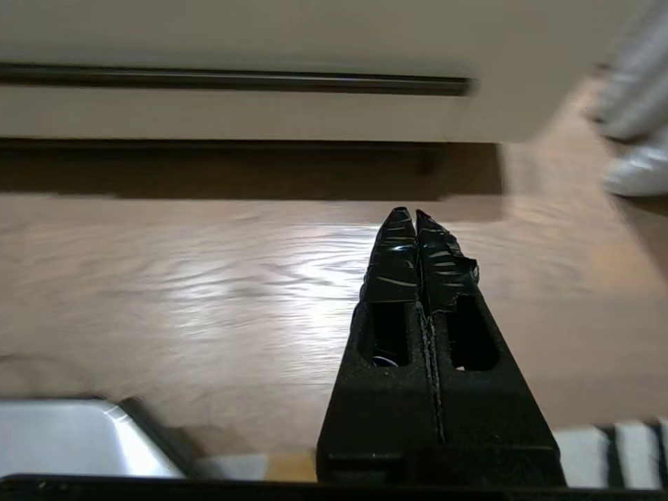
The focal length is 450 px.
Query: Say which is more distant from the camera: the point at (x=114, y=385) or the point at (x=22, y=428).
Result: the point at (x=114, y=385)
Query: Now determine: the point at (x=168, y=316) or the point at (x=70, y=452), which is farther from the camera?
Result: the point at (x=168, y=316)
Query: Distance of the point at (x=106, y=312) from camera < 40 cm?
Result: no
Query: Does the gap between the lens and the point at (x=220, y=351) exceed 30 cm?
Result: yes
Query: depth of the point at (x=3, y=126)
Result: around 63.1 cm
